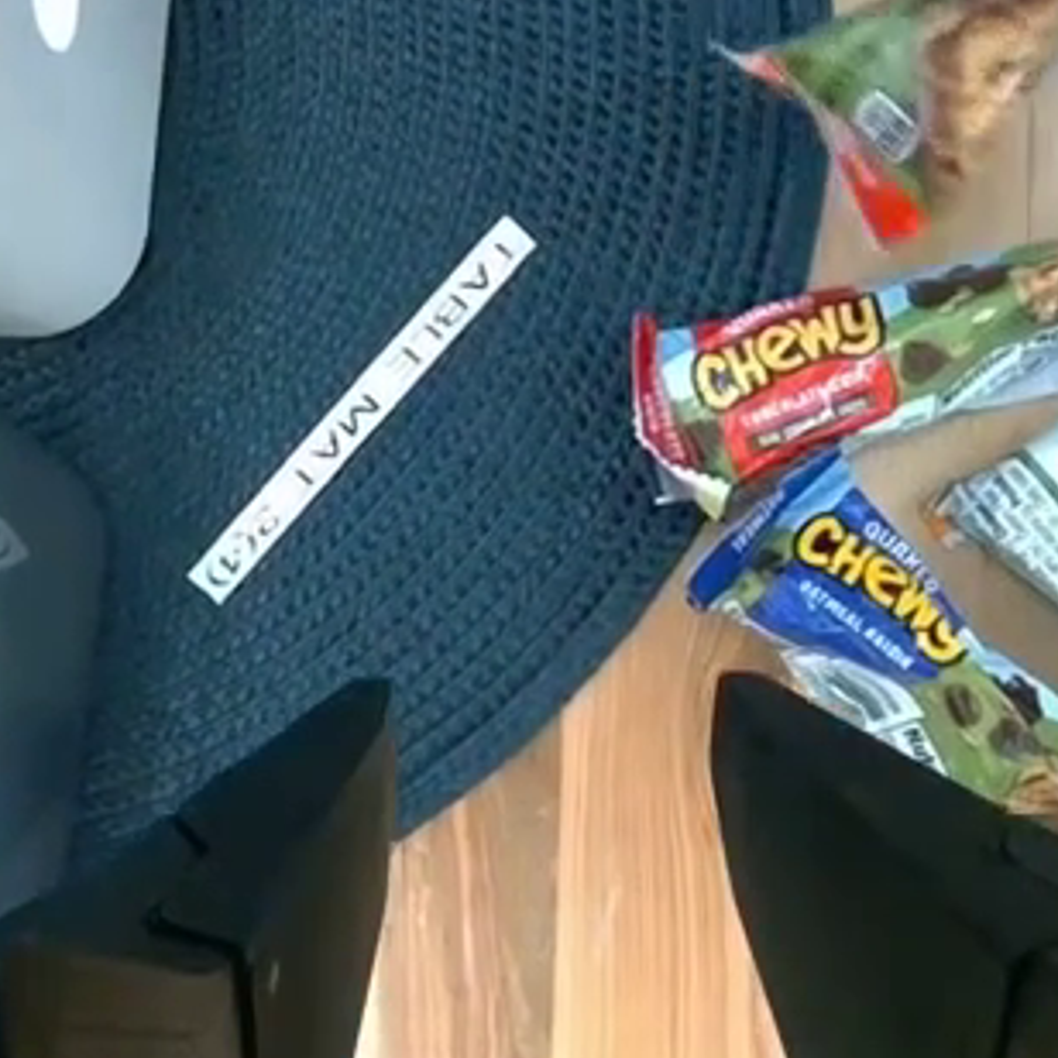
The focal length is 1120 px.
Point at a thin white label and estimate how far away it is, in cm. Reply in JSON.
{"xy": [376, 407], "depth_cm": 22.5}
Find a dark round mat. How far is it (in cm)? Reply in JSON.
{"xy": [486, 218], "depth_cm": 22.6}
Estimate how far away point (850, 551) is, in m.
0.19
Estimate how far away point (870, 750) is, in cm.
8.7
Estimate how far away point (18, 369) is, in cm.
23.3
